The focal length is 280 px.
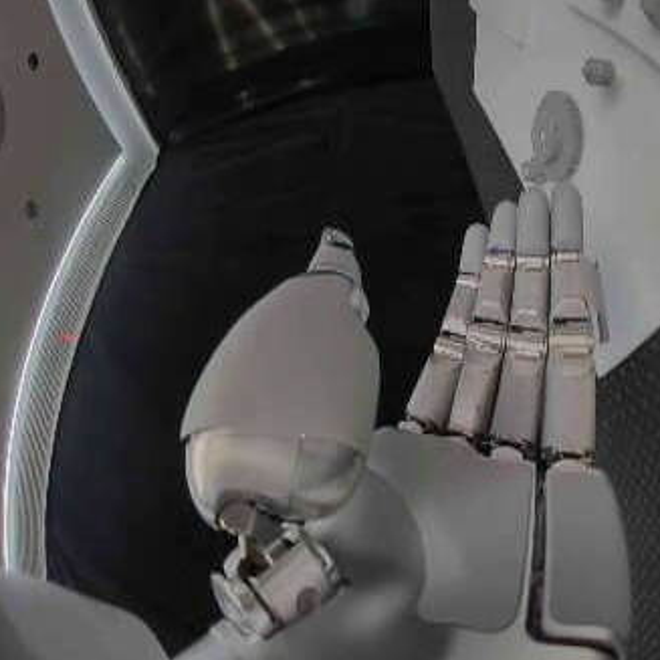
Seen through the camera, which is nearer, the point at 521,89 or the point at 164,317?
the point at 521,89

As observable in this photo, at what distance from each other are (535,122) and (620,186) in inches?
3.68

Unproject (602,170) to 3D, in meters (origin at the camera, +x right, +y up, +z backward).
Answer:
(0.175, 0.078, -0.106)

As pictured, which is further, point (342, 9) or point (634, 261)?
point (342, 9)

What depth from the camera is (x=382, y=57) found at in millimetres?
1090

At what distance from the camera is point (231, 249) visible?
0.92 metres

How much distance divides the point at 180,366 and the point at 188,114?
1.45 meters

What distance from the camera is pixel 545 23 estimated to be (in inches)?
4.25

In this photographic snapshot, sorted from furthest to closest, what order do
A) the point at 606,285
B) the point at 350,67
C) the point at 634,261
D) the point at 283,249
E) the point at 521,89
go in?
1. the point at 350,67
2. the point at 283,249
3. the point at 521,89
4. the point at 606,285
5. the point at 634,261

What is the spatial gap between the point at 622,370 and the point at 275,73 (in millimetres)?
1705

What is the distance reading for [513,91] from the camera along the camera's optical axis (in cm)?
18.5

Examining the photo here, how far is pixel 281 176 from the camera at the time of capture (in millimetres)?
1028

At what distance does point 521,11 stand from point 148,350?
1.08m

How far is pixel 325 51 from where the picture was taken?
44.34 inches

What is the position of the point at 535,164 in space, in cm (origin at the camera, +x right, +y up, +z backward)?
(17.2, 10.9, -16.9)

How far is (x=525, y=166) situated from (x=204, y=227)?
110.2 centimetres

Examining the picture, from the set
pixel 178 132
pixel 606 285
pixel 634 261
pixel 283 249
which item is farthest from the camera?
pixel 178 132

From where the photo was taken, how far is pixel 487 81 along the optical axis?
23.3 centimetres

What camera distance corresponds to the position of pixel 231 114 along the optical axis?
1.45 metres

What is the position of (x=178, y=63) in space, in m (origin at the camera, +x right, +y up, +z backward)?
(-0.986, 1.187, -1.219)

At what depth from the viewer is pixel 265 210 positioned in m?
0.96

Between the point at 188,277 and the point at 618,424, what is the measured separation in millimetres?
1087

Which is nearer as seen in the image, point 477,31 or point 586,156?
point 586,156
